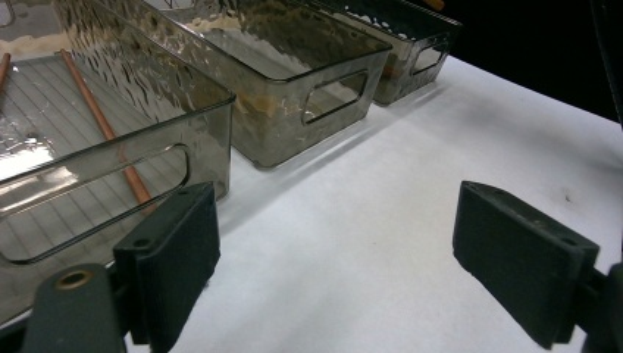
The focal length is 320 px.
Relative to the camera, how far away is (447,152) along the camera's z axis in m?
0.321

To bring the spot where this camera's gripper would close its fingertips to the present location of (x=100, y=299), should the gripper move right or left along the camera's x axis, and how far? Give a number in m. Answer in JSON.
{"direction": "left", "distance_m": 0.046}

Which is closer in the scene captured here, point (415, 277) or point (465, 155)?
point (415, 277)

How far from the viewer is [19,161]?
20.8 centimetres

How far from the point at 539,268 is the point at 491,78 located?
528mm

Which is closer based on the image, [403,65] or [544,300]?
[544,300]

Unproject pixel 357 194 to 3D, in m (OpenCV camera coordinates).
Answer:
(0.036, 0.014, 0.248)

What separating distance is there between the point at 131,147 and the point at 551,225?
0.495 ft

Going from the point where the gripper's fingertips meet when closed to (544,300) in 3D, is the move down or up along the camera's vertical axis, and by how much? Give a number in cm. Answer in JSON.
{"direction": "down", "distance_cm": 2.0}

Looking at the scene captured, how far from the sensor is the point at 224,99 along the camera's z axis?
0.182m

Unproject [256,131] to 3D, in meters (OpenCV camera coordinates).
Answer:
(-0.040, -0.032, 0.229)

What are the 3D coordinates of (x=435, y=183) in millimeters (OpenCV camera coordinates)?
(108, 5, 279)

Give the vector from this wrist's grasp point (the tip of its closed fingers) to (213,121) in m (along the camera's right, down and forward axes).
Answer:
(-0.062, -0.037, 0.056)

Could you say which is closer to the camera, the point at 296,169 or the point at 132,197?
the point at 132,197

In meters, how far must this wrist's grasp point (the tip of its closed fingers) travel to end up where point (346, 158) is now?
0.170

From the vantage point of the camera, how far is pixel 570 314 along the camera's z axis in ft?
0.220

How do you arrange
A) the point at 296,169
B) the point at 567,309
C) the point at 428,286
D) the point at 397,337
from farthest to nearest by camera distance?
1. the point at 296,169
2. the point at 428,286
3. the point at 397,337
4. the point at 567,309

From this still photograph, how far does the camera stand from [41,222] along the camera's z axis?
0.178 m

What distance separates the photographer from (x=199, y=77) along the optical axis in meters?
0.190

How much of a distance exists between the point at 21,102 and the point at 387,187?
0.302 meters

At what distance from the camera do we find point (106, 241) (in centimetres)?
15.9

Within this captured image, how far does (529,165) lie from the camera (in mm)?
332

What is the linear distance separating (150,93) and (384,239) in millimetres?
203

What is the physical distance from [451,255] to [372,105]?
200 millimetres

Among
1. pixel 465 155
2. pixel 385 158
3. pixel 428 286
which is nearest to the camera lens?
pixel 428 286

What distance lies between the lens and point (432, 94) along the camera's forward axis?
16.36 inches

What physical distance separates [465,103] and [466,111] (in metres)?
0.019
